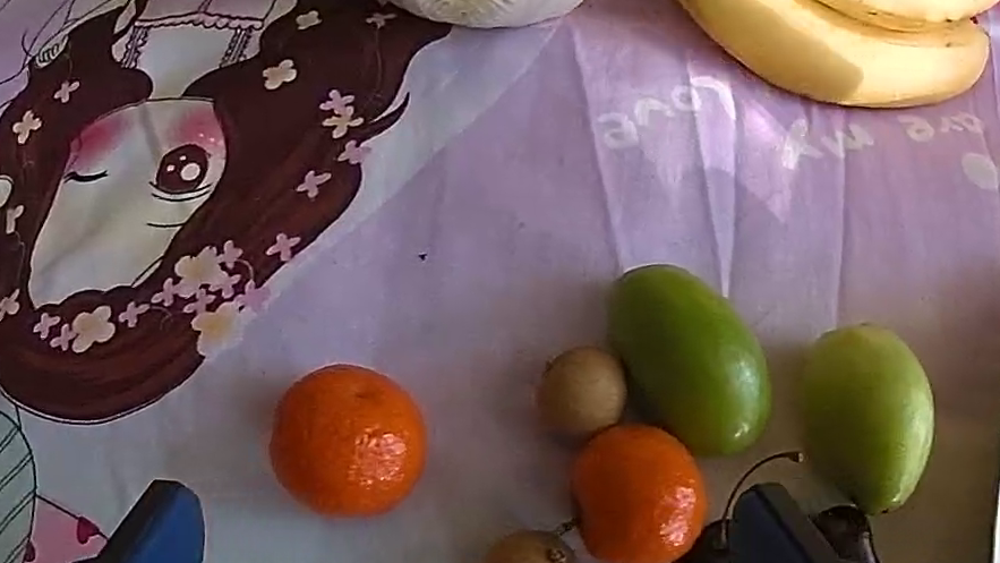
[request] Does the width of the orange at <349, 437> fall short of 2 cm?
A: Yes
B: No
[reply] B
[request] Give the horizontal direction the orange at <349, 437> has to move in to be centred in the image.
A: left
B: right
[reply] B
